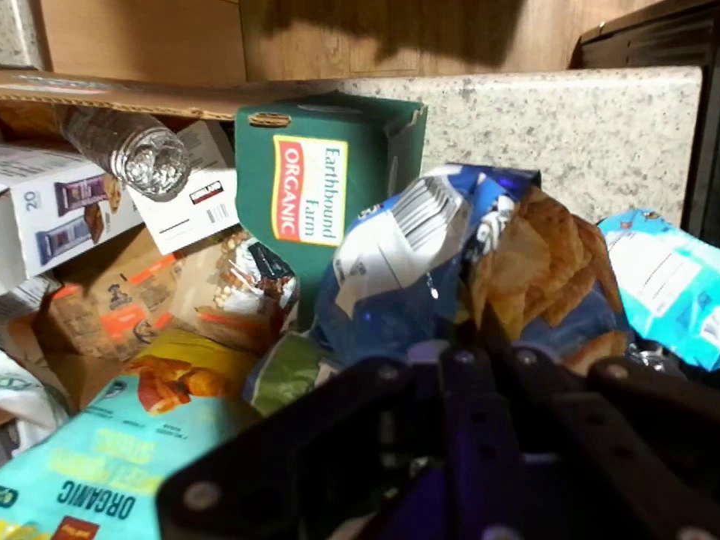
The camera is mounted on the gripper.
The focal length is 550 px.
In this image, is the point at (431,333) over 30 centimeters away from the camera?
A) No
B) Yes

A

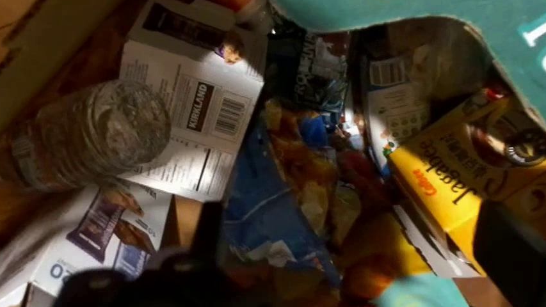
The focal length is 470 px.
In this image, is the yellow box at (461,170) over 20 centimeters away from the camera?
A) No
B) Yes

B

